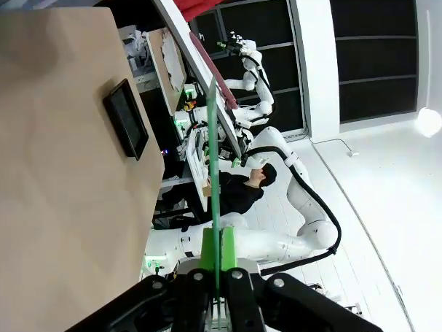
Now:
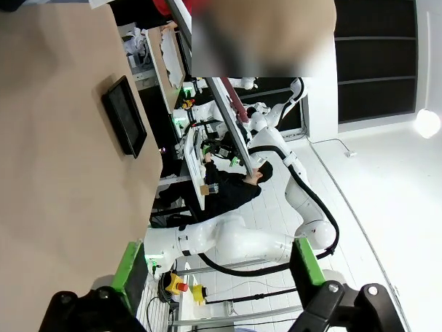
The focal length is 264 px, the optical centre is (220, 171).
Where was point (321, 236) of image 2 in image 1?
[323, 235]
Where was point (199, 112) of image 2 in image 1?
[201, 114]
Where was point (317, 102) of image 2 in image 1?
[318, 102]
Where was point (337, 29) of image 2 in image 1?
[338, 29]
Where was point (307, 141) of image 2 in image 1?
[309, 142]
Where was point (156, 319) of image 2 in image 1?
hidden
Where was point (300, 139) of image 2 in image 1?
[302, 139]
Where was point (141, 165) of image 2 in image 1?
[143, 167]
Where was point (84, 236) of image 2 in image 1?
[88, 237]
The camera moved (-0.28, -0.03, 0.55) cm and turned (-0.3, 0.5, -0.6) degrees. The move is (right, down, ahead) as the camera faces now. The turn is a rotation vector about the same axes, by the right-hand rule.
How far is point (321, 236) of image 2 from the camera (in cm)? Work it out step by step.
In image 1: (323, 235)
Lens distortion: too large to triangulate
Depth ≈ 85.9 cm
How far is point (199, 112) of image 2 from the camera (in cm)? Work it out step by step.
In image 1: (201, 114)
Lens distortion: small
Without the rotation = (201, 114) rotated by (0.3, -0.5, 0.6) degrees = (199, 112)
Parallax in x = 199 − 199 = 0 px, too small to triangulate
Depth ≈ 187.7 cm
